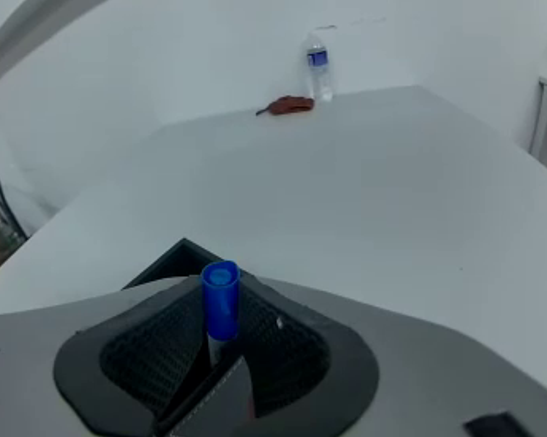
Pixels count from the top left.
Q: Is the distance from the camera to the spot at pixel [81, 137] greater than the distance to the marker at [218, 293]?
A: yes
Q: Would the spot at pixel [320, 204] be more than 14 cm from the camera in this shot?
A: yes
